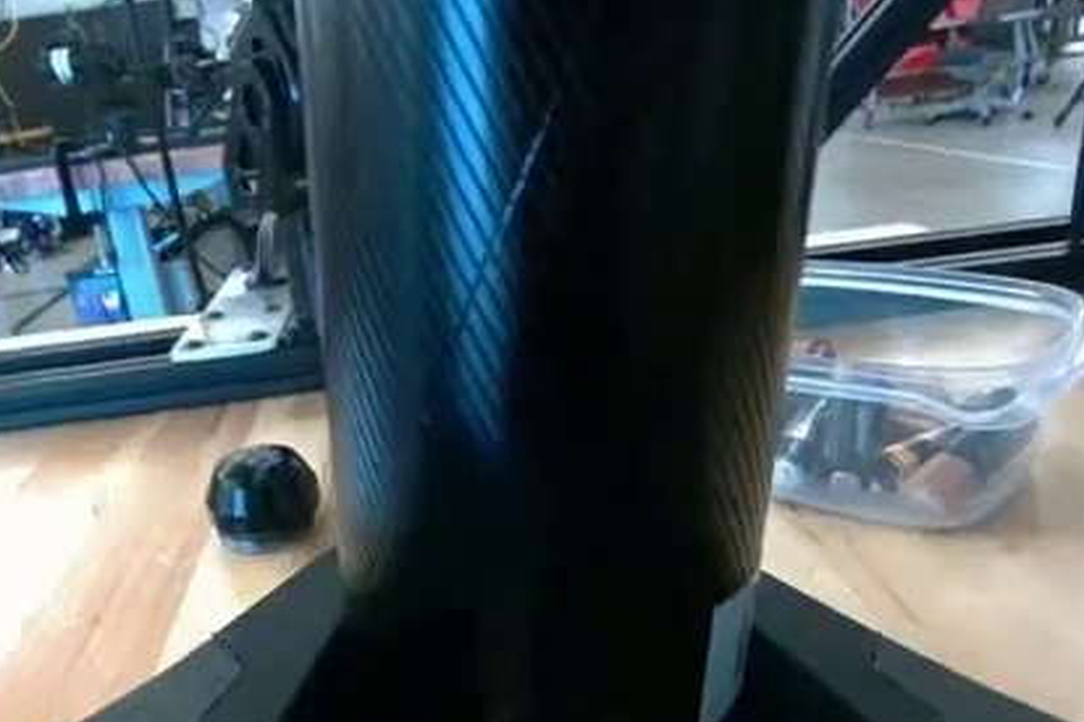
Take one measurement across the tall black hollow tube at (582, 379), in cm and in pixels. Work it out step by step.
Actual size ~ 3.5 cm
Edges: (326, 379), (780, 379)
Apparent size = 780 - 326 = 454 px
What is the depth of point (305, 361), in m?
0.39
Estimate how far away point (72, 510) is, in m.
0.31
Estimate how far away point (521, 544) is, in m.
0.06
